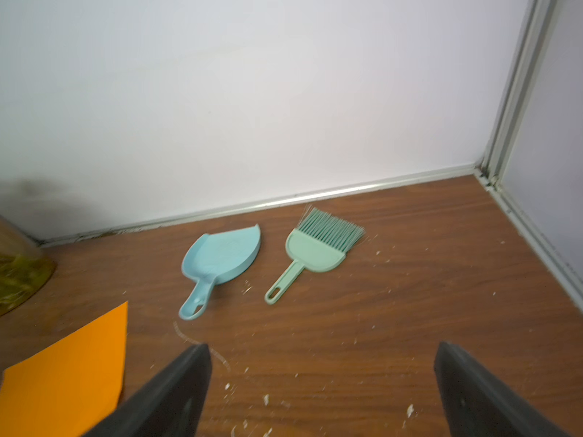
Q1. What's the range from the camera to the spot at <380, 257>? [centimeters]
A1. about 40.2cm

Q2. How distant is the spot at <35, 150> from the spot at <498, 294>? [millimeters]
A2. about 867mm

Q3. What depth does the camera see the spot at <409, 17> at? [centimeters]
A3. about 34.1cm

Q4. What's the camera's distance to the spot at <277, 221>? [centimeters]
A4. about 54.7cm

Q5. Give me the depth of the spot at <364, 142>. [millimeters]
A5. about 463mm

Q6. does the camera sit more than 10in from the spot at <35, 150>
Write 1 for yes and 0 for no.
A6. 1

